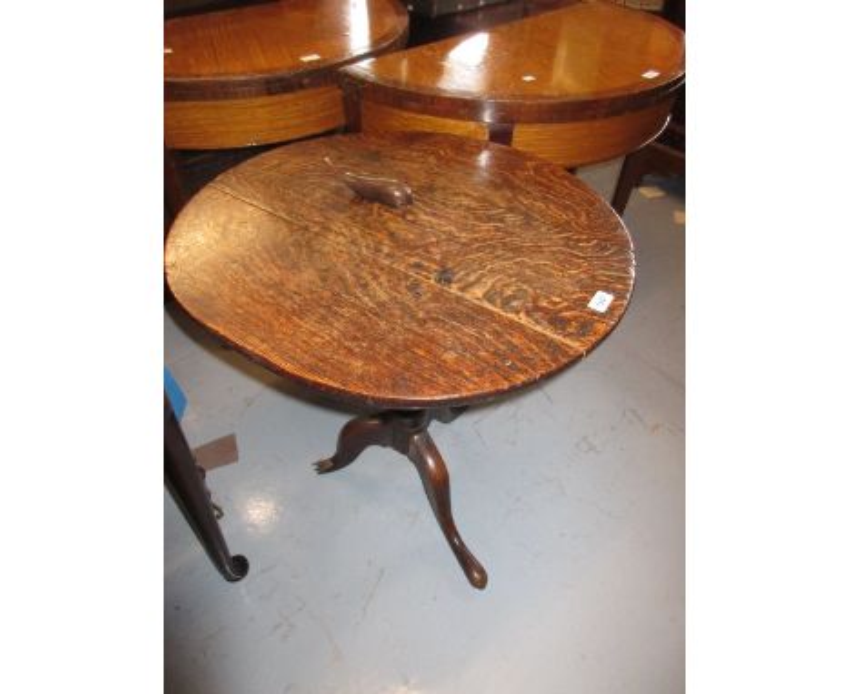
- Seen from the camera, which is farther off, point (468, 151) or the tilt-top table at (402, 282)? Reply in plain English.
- Between the tilt-top table at (402, 282) and point (468, 151), the one that lies farther from the camera is point (468, 151).
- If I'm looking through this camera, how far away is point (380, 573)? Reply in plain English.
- Looking through the camera, point (380, 573) is about 1.45 metres away.
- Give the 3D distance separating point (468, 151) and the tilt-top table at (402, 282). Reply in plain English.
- Straight-line distance, point (468, 151) to the tilt-top table at (402, 282): 0.45 metres.
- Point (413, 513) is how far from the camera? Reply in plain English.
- The depth at point (413, 513) is 1.57 metres.
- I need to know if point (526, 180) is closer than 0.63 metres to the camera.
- No
